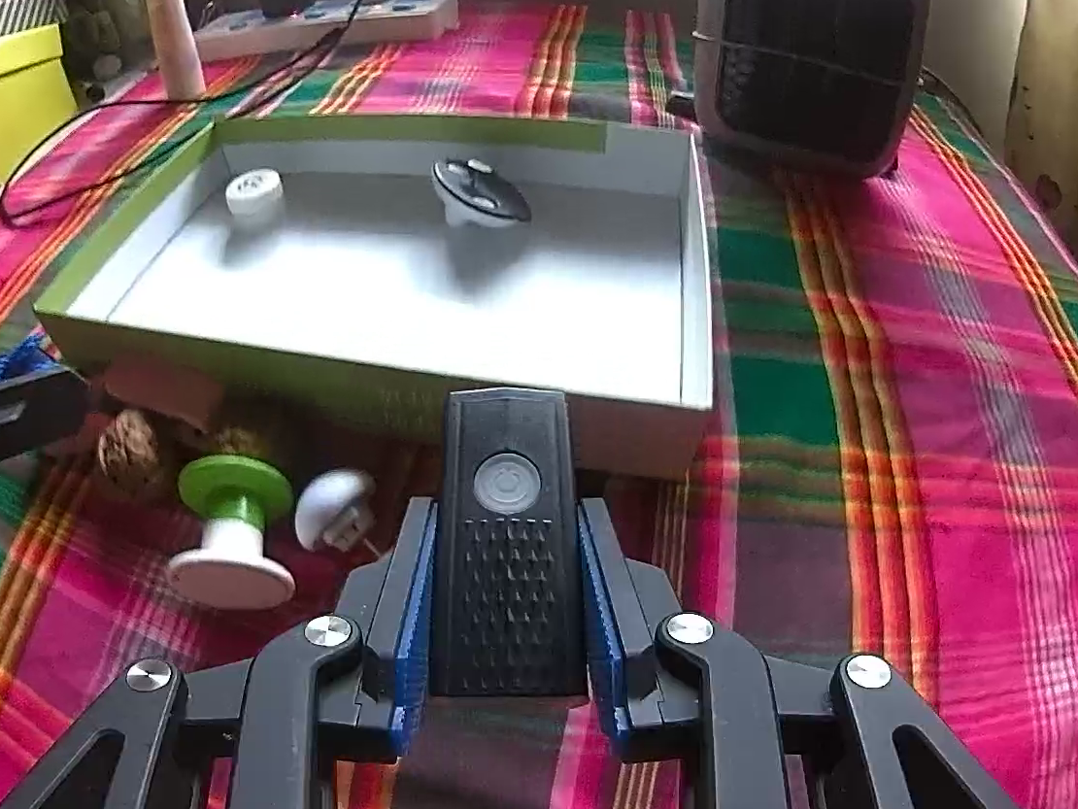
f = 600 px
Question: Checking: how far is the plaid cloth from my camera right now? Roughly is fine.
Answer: 18 centimetres

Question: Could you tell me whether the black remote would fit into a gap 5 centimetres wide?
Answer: Yes

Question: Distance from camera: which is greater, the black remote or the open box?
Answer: The open box

